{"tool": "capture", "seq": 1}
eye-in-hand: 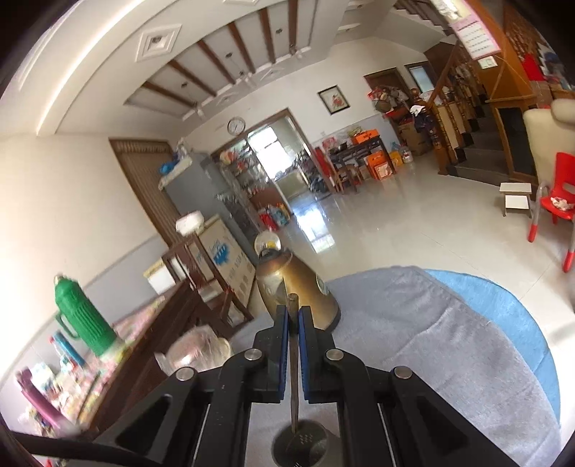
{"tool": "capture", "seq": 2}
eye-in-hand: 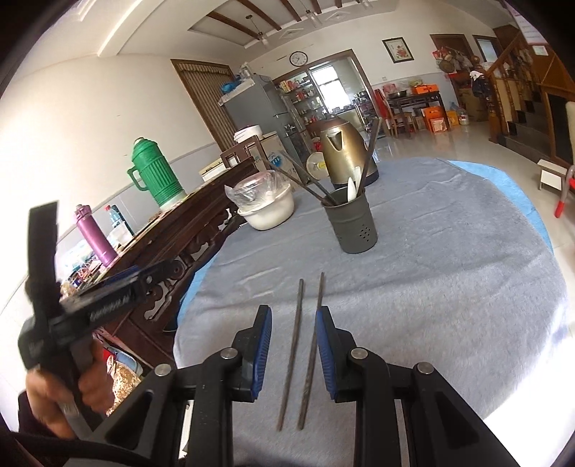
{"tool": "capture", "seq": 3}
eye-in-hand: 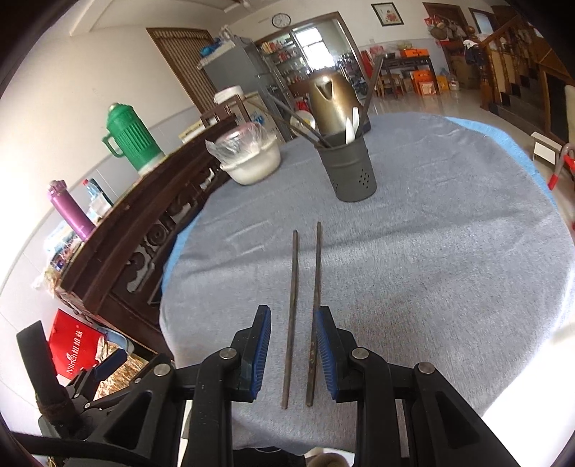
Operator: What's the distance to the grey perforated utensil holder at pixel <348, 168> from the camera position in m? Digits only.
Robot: 0.30
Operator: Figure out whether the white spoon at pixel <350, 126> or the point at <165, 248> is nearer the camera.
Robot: white spoon at pixel <350, 126>
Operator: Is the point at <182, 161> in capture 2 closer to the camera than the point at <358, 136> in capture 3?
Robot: no
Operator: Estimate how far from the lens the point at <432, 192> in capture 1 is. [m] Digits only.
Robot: 2.07
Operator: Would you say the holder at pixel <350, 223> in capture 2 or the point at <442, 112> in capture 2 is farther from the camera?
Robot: point at <442, 112> in capture 2
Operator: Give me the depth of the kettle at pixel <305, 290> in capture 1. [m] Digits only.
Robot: 0.45
